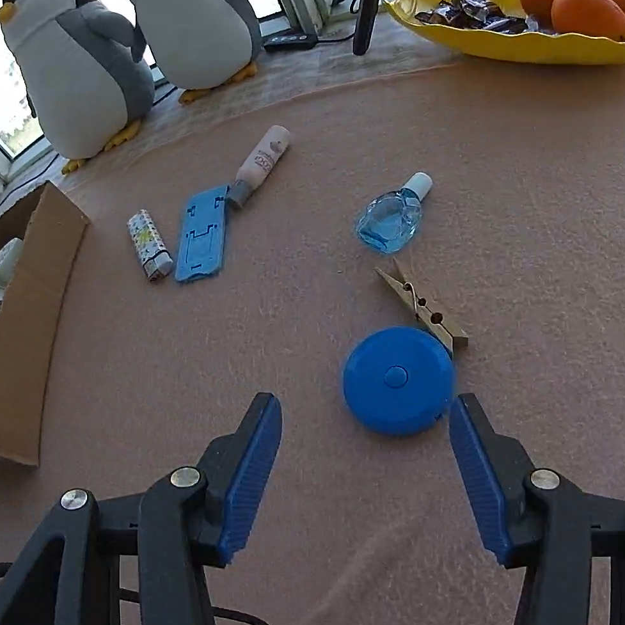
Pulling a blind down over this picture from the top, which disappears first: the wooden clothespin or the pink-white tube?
the pink-white tube
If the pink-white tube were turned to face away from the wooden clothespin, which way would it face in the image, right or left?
left
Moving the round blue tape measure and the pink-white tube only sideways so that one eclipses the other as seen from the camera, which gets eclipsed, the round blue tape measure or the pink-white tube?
the pink-white tube
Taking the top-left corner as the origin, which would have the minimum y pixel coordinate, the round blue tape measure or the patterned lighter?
the patterned lighter
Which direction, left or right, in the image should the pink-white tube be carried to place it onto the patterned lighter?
left
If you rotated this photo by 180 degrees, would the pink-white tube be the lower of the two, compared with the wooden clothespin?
yes
